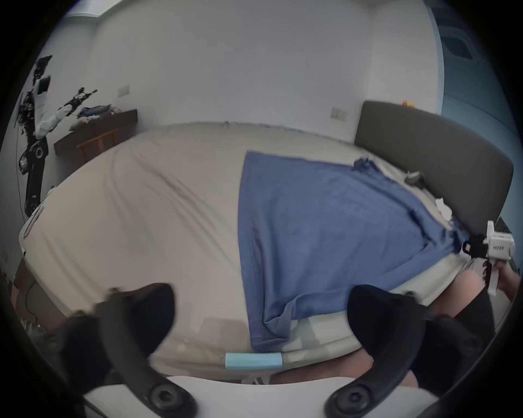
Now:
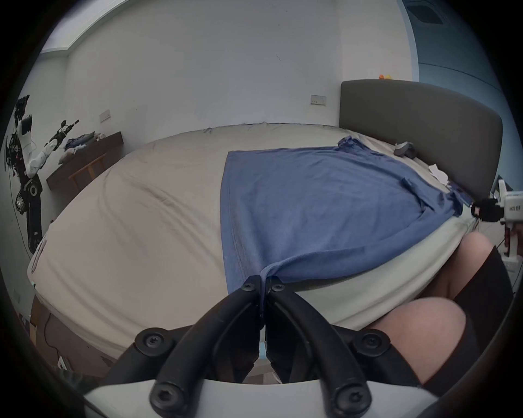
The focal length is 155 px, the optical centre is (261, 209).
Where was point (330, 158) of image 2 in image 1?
[346, 177]
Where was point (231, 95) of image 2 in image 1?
[254, 93]
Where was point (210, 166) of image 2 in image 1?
[228, 164]
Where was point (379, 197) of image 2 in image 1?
[389, 224]
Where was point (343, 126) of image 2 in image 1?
[358, 144]
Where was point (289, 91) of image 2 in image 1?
[312, 100]
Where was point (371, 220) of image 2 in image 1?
[381, 247]
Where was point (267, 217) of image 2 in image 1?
[287, 229]
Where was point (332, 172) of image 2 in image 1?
[349, 193]
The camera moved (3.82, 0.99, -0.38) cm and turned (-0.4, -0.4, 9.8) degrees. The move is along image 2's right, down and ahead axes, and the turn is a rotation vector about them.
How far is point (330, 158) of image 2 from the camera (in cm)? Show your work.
Same point in image 1: (346, 177)
Lens distortion: too large to triangulate
Depth by eye ≈ 44.3 cm
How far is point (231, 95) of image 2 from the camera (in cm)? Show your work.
Same point in image 1: (254, 93)
Lens distortion: too large to triangulate
Depth by eye ≈ 108.6 cm
